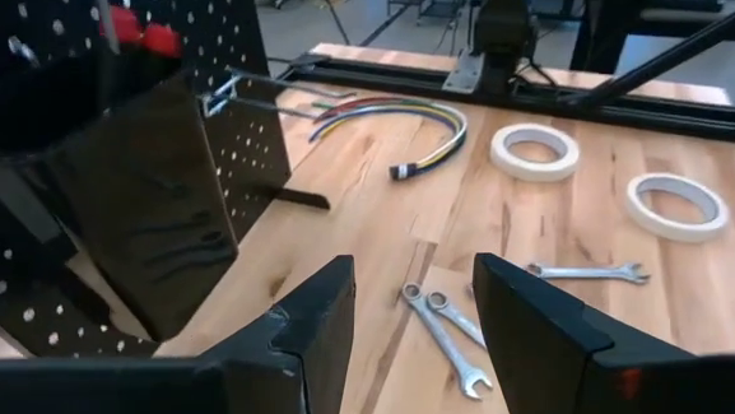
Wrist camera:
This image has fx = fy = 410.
In the real scene, the spot at pixel <128, 162> and the spot at pixel <362, 7> are separated by 426 centimetres, point to point.
In the real scene, the spot at pixel <539, 306> and the spot at pixel <624, 54> are separated by 125 centimetres, point to point.
In the real scene, the spot at pixel <370, 195> and the spot at pixel <539, 266> are separated by 21 centimetres, point to point.
Looking through the camera, the spot at pixel <362, 7> is about 398 centimetres away.
From the lens, the spot at pixel <128, 162> is about 18 centimetres away.
The distance from the camera to the spot at pixel <370, 195> is 52 centimetres.
